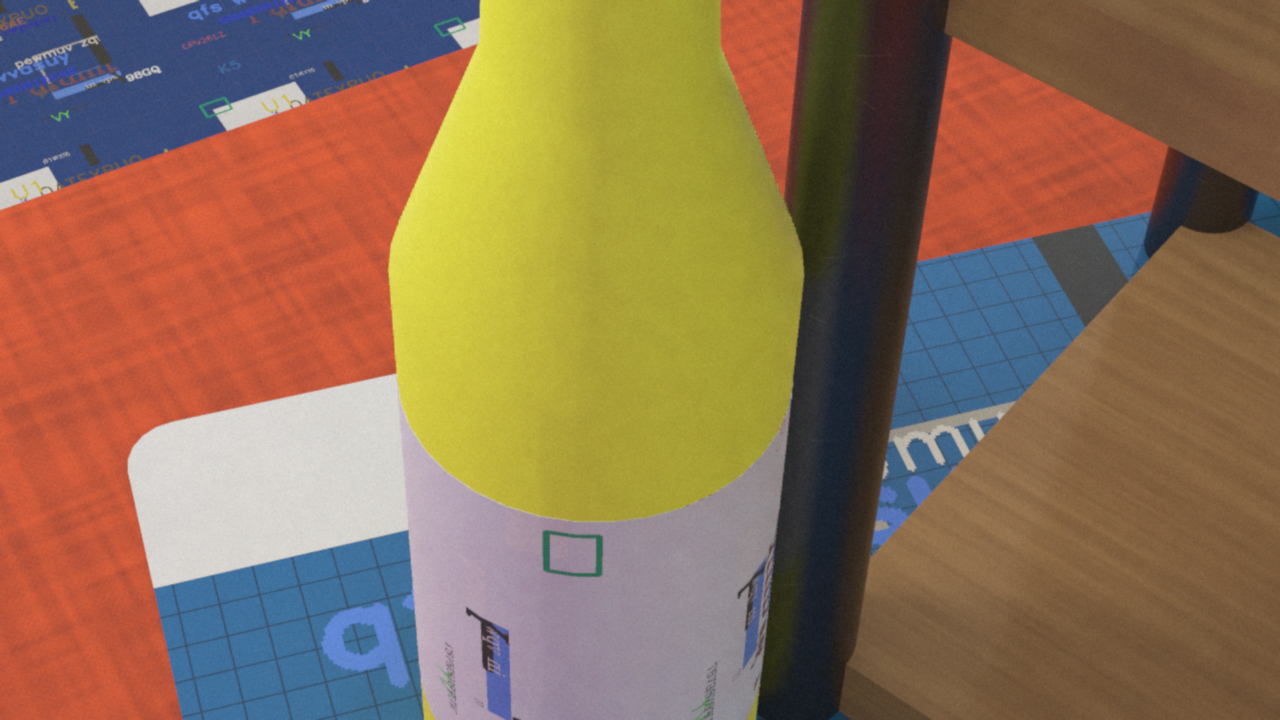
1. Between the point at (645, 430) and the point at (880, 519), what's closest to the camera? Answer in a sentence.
Of the point at (645, 430) and the point at (880, 519), the one in front from the camera's view is the point at (645, 430).
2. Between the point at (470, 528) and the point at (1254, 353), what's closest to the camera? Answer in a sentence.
Of the point at (470, 528) and the point at (1254, 353), the one in front from the camera's view is the point at (470, 528).
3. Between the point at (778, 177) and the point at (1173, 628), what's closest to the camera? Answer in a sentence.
Of the point at (778, 177) and the point at (1173, 628), the one in front from the camera's view is the point at (1173, 628).
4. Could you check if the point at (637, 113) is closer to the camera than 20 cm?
No.
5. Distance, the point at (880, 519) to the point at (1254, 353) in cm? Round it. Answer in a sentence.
A straight line from the point at (880, 519) to the point at (1254, 353) would be 9 cm long.
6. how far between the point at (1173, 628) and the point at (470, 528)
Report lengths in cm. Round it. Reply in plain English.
Straight-line distance, the point at (1173, 628) to the point at (470, 528): 16 cm.
